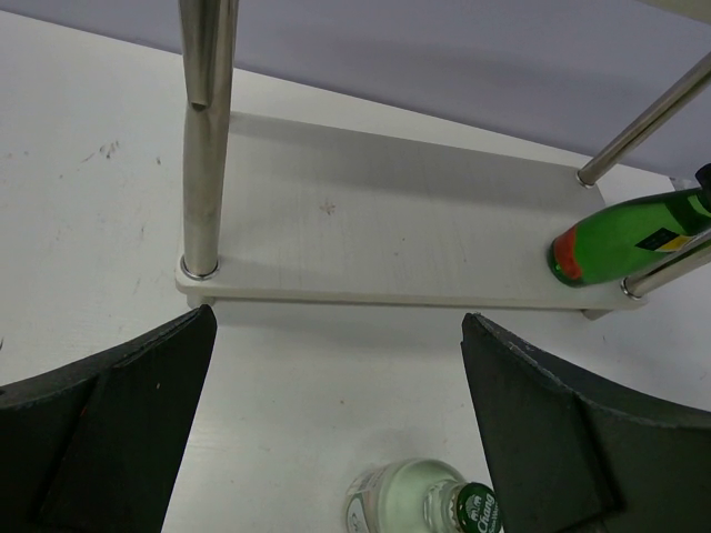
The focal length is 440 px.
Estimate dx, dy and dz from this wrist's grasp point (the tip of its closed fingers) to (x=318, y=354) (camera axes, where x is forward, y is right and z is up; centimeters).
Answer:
(26.0, -2.7, -6.3)

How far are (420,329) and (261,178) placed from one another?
8.69 inches

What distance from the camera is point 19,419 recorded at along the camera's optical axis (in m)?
0.064

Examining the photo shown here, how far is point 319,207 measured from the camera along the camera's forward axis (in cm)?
41.1

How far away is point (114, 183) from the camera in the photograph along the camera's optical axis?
429mm

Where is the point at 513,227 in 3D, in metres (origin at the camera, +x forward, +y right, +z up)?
(0.478, 0.176, 0.047)

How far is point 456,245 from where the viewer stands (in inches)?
17.33

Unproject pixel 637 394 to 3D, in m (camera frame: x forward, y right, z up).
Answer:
(0.082, 0.054, -0.024)

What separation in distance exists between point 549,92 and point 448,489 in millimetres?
555

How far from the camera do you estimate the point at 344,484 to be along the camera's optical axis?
14.30 inches

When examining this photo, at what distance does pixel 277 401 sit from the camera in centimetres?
37.9

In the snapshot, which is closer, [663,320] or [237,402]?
[237,402]

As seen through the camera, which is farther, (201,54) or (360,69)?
(360,69)

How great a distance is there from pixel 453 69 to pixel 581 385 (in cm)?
56.3

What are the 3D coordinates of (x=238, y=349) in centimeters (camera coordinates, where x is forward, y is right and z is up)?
(39.0, -10.4, -7.2)

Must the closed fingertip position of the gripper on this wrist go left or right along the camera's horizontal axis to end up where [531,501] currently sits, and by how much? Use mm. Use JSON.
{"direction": "right", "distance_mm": 44}

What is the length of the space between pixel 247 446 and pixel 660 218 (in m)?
0.395

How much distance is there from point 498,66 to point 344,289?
15.25 inches

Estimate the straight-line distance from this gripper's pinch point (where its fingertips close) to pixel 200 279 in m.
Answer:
0.224

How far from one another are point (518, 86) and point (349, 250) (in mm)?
377

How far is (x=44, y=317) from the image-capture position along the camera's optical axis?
35.4cm

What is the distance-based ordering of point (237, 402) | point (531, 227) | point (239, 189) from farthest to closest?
point (531, 227), point (239, 189), point (237, 402)

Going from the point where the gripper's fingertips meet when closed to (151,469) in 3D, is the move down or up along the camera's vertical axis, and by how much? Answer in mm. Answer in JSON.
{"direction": "down", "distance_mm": 31}

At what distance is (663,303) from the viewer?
23.35 inches

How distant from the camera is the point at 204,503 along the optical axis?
327 mm

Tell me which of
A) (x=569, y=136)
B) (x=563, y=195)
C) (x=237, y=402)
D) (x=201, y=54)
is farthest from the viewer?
(x=569, y=136)
